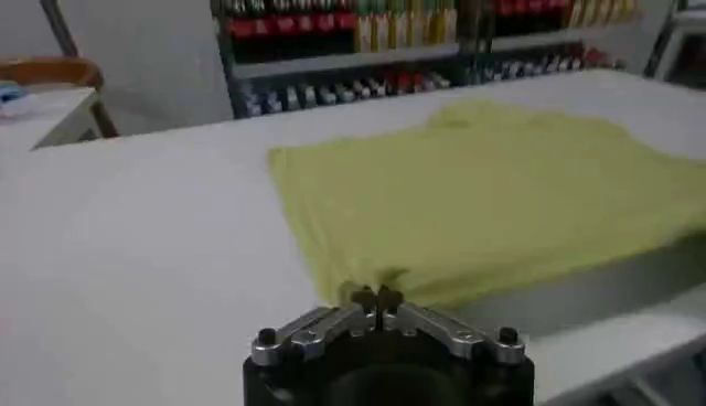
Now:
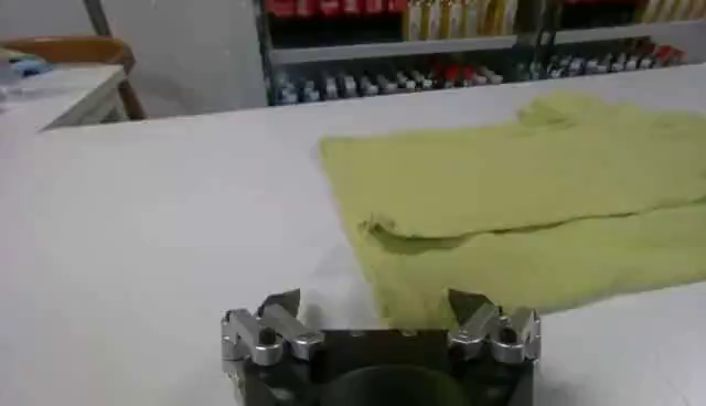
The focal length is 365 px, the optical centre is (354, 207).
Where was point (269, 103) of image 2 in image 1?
[234, 115]
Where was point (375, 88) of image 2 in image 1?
[333, 97]
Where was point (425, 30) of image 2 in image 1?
[375, 42]
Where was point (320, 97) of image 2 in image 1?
[282, 107]
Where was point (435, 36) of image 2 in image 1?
[384, 48]
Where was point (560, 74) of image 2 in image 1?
[502, 77]
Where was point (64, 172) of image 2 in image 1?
[57, 183]
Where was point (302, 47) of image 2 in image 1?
[263, 63]
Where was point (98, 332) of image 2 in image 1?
[101, 287]
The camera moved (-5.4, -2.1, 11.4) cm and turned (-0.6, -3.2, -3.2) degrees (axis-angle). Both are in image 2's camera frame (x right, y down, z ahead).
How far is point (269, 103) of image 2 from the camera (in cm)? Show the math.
In image 1: (234, 115)
Lens distortion: small
Corrected for the turn = (234, 115) rotated by (0.6, 3.2, 3.2) degrees = (261, 107)
Shift in x = 261 - 269 = -8 px, too small to triangulate
Estimated depth ≈ 115.8 cm
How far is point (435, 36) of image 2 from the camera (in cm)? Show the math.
In image 1: (384, 48)
Lens distortion: small
Corrected for the turn = (384, 48) rotated by (0.6, 3.2, 3.2) degrees = (414, 45)
Shift in x = 414 - 435 = -21 px
Pixels from centre = 414 - 354 = 60 px
Depth = (focal length * move right - pixels from centre * move ahead) / shift = (365 * (-5.4) - 60 * 11.4) / (-21) = (-1971 - 684) / (-21) = -2655 / (-21) = 126.4 cm
